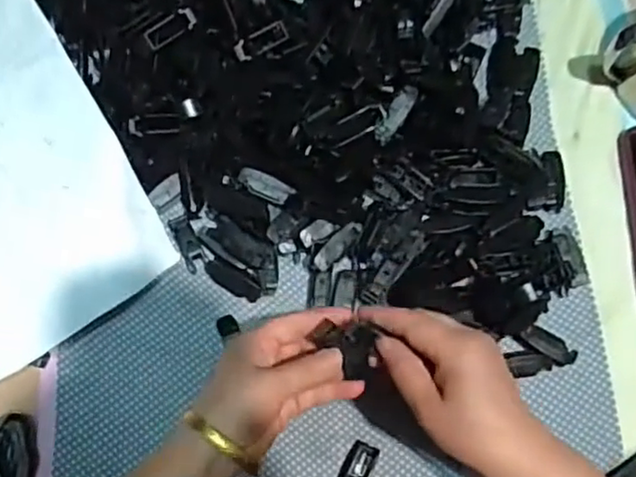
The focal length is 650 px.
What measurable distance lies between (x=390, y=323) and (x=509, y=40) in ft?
1.02

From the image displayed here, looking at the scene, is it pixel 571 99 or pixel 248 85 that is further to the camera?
pixel 571 99

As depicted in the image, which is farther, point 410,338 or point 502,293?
point 502,293

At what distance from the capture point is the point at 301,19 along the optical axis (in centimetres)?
54.4

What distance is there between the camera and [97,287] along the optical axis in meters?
0.48

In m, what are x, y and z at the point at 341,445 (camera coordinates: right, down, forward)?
(0.018, 0.158, 0.487)

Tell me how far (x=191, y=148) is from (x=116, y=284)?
125 millimetres

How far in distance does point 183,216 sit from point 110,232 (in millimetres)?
64

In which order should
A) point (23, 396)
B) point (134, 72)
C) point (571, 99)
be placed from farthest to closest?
point (571, 99)
point (134, 72)
point (23, 396)

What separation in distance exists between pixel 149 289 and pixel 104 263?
4.6cm

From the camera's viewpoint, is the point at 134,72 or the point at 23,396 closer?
the point at 23,396

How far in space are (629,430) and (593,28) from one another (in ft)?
1.12

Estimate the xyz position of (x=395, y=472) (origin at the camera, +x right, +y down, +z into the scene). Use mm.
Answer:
(59, 178, 487)

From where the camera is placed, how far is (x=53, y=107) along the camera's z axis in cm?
49.2

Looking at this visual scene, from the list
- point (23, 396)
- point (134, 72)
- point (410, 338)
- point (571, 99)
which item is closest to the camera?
point (410, 338)

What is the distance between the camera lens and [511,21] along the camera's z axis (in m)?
0.58

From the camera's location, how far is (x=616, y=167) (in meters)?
0.56

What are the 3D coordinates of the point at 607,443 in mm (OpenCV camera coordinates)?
(220, 157, 501)

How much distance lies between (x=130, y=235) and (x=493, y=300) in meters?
0.28

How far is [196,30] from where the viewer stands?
524mm

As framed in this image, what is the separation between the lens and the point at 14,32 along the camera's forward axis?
1.705 ft

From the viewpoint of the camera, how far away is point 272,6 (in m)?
0.55

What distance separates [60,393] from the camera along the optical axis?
0.49 meters
